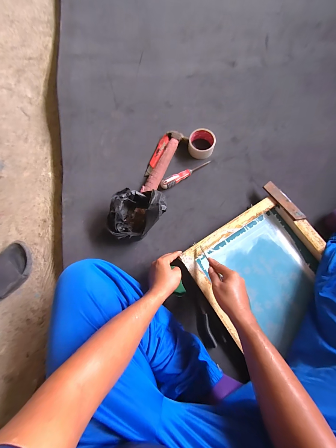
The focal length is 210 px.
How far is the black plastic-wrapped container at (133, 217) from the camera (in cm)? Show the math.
Edge pixels: (109, 210), (166, 210)
Real span across the line of sight ≈ 17.2 cm
Span in pixels = 166 − 109 = 57 px
Depth = focal length × real span ÷ span in pixels = 210 × 17.2 ÷ 57 = 63.4 cm
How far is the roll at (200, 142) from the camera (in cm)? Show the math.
Edge pixels: (201, 128), (201, 159)
Real span across the line of sight ≈ 10.6 cm
Span in pixels = 159 − 128 = 31 px
Depth = focal length × real span ÷ span in pixels = 210 × 10.6 ÷ 31 = 71.8 cm
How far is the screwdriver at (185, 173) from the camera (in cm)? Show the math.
Edge pixels: (160, 187), (210, 161)
Real span across the line of sight ≈ 18.7 cm
Span in pixels = √((210 − 160)² + (187 − 161)²) = 56 px
Depth = focal length × real span ÷ span in pixels = 210 × 18.7 ÷ 56 = 70.1 cm
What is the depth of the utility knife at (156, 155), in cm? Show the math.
Edge pixels: (167, 134), (145, 176)
Real span across the line of sight ≈ 16.3 cm
Span in pixels = √((167 − 145)² + (176 − 134)²) = 47 px
Depth = focal length × real span ÷ span in pixels = 210 × 16.3 ÷ 47 = 72.8 cm
